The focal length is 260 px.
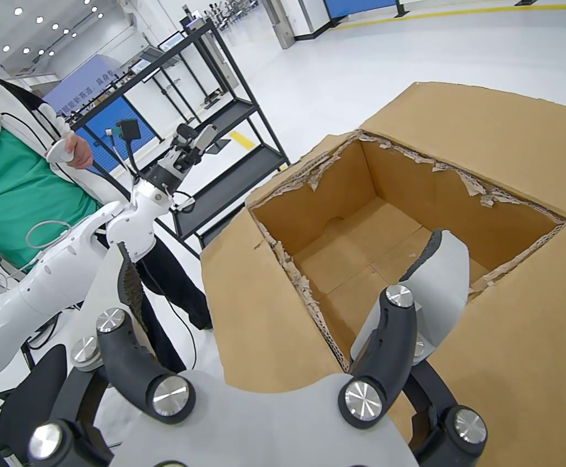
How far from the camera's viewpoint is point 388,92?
2.045 m

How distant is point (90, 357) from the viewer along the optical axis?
76mm

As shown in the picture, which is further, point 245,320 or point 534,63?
point 534,63

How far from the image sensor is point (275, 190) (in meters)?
0.445

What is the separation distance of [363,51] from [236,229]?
3.263 meters

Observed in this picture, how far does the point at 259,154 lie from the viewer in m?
1.705

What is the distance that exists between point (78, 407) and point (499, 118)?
0.421 m

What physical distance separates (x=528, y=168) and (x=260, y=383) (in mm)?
339

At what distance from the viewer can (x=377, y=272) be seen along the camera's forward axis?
1.431ft

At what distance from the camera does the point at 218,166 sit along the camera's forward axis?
286.4cm

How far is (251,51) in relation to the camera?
4.538m

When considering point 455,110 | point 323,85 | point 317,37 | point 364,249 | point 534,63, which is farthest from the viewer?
point 317,37

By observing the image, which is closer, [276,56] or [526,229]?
[526,229]

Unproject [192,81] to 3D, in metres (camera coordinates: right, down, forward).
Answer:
(-1.439, -2.373, 3.998)

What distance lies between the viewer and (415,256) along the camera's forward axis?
42.2 centimetres

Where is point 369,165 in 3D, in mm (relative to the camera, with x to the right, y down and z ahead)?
(152, -118, 463)

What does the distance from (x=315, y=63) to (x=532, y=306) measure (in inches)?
149.93

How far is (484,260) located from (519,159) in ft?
0.524

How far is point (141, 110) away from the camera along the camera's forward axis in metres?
4.019

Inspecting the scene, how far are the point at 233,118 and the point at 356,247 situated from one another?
109.6 centimetres

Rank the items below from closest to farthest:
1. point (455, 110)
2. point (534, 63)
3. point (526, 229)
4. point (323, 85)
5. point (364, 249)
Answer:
1. point (526, 229)
2. point (455, 110)
3. point (364, 249)
4. point (534, 63)
5. point (323, 85)

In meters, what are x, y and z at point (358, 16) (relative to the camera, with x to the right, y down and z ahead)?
(1.158, -3.319, 3.779)
